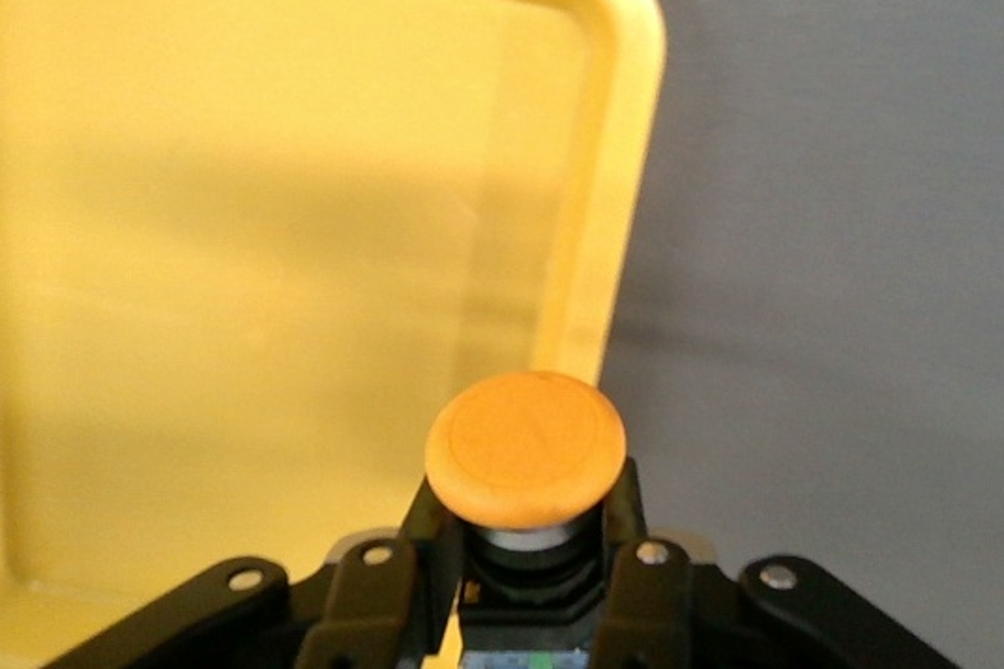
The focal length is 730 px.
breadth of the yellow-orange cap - 1.5 inches
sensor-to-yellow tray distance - 10.2 inches
